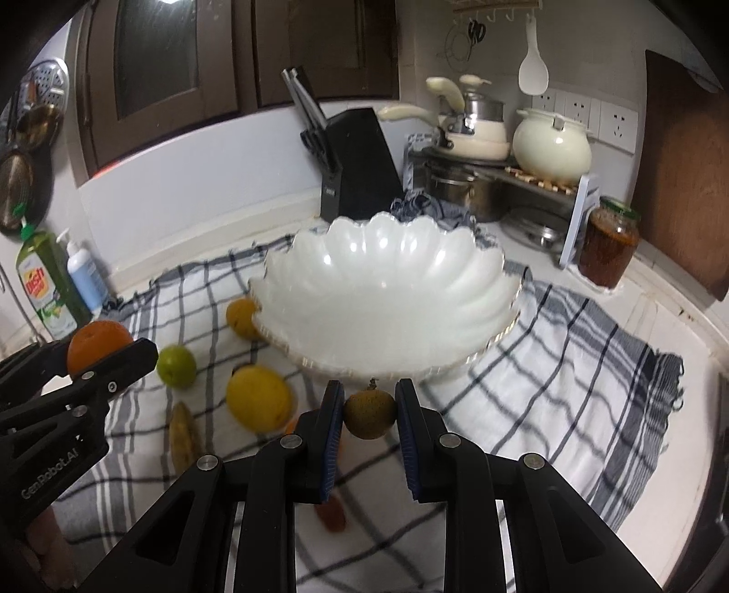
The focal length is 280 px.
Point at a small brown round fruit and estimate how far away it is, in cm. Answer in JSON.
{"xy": [369, 411], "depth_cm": 10.4}
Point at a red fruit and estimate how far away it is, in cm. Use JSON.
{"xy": [331, 513], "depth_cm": 15.8}
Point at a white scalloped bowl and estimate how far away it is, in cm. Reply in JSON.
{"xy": [387, 301], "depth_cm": 34.4}
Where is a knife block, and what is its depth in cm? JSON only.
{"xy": [353, 171], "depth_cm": 46.5}
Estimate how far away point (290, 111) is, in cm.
43.7
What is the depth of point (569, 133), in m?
0.307
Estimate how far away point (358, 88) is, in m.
0.519
